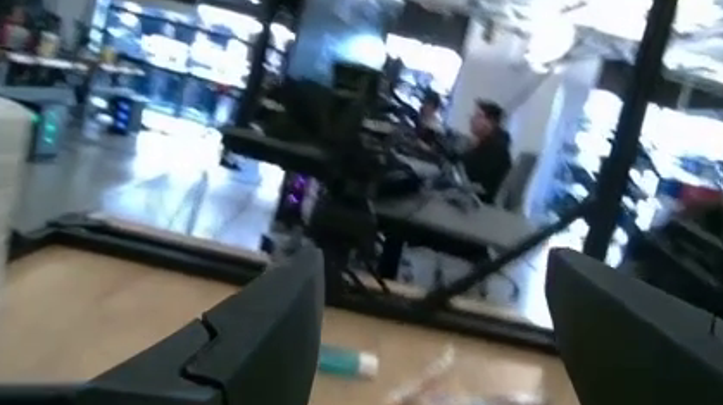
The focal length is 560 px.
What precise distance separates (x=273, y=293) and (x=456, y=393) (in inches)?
22.44

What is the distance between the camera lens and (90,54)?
5129 mm

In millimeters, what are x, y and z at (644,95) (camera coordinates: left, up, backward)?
(-376, 142, -719)

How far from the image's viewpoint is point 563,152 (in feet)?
15.93

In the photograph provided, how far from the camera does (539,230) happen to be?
2.569 feet

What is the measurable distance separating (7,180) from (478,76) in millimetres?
4894

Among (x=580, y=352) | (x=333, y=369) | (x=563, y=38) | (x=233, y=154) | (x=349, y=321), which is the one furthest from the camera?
(x=563, y=38)

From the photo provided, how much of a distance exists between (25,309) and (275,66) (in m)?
0.91

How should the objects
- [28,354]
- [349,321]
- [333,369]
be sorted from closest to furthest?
[28,354] < [333,369] < [349,321]

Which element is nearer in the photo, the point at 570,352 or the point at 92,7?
the point at 570,352

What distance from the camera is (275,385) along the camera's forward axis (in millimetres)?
78

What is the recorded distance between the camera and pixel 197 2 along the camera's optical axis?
5287 mm

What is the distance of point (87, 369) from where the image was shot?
48.9cm

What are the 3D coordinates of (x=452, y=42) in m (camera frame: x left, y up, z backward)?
(-0.847, 1.483, -5.060)

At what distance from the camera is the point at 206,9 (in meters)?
5.29

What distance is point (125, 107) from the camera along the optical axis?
5366 millimetres

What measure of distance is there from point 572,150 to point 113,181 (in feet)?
12.43

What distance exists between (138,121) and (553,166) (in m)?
3.87

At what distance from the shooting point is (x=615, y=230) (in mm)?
749

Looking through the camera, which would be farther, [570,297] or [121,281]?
[121,281]

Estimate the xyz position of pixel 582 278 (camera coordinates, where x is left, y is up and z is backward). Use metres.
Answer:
(-0.036, -0.012, -0.090)

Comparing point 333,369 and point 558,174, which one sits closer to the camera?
point 333,369

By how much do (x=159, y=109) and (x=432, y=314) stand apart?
5.12 meters
